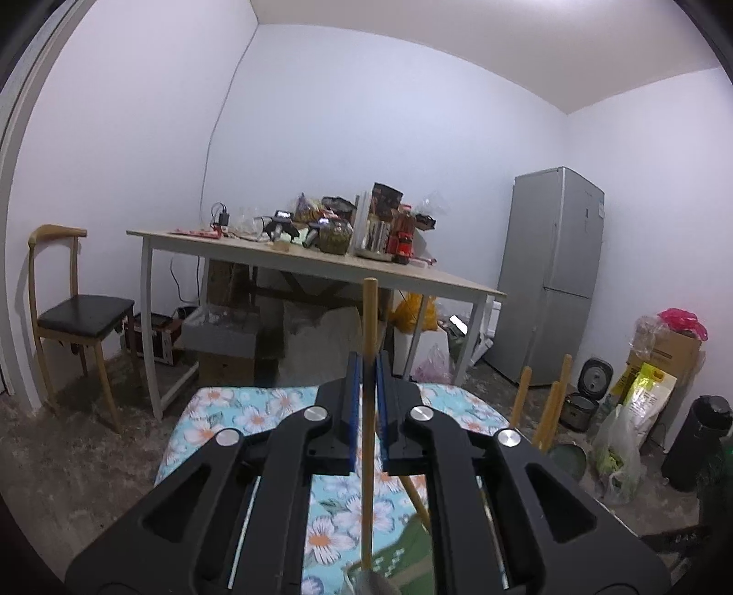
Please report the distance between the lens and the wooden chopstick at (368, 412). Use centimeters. 11.2 cm.
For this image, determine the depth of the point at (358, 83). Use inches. 71.5 in.
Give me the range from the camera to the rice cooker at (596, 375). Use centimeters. 126.8 cm.
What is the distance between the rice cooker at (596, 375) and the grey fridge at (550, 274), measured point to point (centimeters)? 76.0 cm.
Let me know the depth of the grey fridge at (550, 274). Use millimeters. 1628 mm.
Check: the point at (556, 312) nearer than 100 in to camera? Yep.
